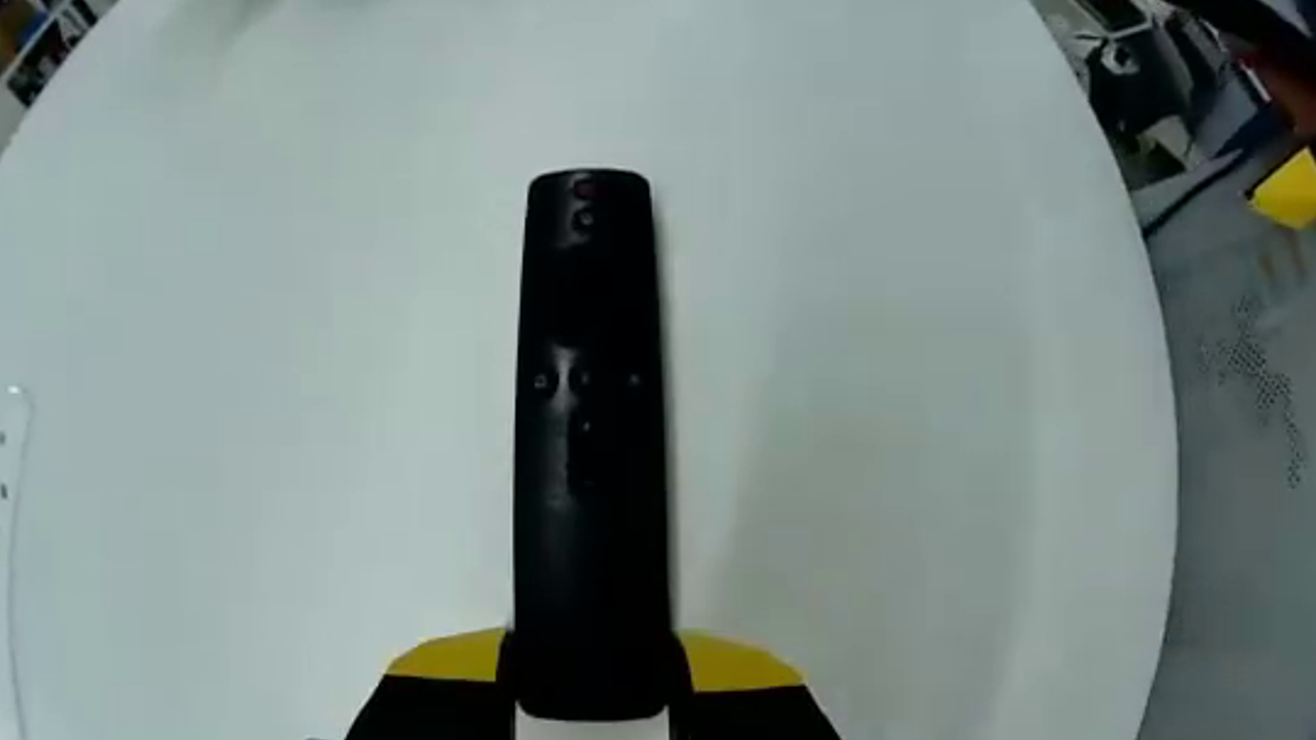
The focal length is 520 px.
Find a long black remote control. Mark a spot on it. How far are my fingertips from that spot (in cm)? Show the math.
Where the fingertips would meet: pixel (591, 576), depth ≈ 12.4 cm
Long black remote control: pixel (592, 645), depth ≈ 10.2 cm
Forward = object depth - fingertip depth = 10.2 - 12.4 = -2.2 cm
Right of the fingertips ≈ 0.0 cm
Down from the fingertips ≈ 0.8 cm
Distance = sqrt(forward^2 + right^2 + down^2) = sqrt((-2.2)^2 + 0.0^2 + 0.8^2) = 2.3 cm
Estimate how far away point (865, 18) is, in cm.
19.4
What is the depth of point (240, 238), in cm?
16.5
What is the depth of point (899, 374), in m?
0.14
